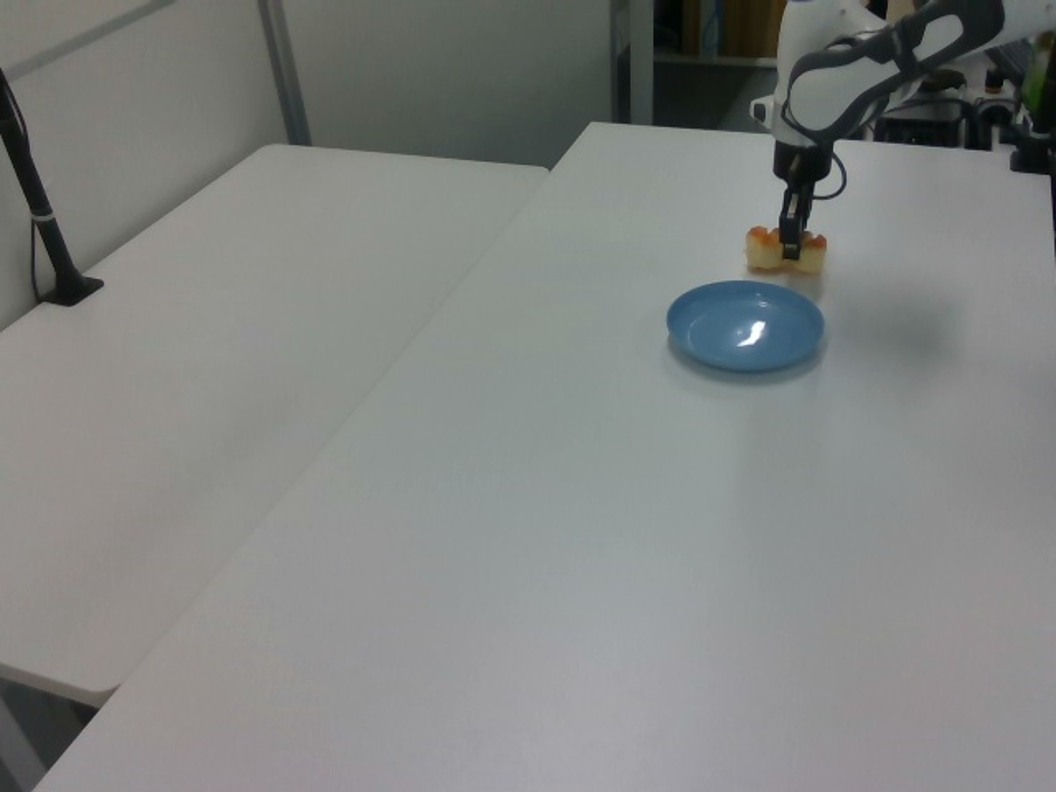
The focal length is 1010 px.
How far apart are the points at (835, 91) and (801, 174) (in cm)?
20.7
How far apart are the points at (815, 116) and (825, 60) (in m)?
0.060
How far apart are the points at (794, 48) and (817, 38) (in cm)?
3.0
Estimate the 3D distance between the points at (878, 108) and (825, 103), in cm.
7.3
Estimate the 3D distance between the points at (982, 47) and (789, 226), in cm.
37.0
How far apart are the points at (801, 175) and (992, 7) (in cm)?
35.6
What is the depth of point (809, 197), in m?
1.339
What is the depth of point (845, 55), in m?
1.092
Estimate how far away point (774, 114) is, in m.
1.285
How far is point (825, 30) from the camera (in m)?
1.186
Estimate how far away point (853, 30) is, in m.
1.173
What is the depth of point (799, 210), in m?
1.340
